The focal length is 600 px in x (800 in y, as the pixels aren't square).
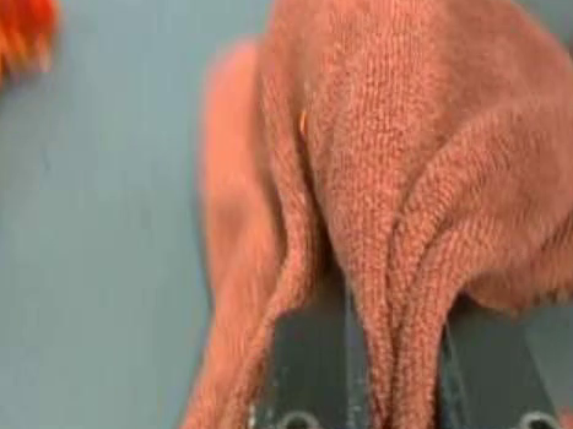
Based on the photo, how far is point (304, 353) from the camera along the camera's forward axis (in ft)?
0.36

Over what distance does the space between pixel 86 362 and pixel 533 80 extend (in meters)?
0.14

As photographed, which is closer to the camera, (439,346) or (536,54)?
(439,346)

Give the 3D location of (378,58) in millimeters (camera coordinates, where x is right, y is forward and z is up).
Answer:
(21, 137, 26)

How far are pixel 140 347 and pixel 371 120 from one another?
10.0cm

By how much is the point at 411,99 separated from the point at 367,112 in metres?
0.01

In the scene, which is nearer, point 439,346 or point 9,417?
point 439,346

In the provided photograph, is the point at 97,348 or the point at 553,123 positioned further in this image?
the point at 97,348

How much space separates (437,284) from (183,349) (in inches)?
3.96

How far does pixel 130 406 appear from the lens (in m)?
0.18

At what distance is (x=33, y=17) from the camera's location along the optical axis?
0.27 m

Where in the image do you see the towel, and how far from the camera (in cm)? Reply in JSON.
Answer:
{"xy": [431, 142], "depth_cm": 12.9}

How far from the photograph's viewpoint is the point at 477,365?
10.2 cm

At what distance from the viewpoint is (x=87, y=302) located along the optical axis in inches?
7.95

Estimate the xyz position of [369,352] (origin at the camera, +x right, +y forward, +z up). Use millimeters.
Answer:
(16, 111, -20)

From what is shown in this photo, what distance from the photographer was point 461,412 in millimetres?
94

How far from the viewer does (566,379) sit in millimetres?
177

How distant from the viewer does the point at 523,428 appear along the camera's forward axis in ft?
0.28
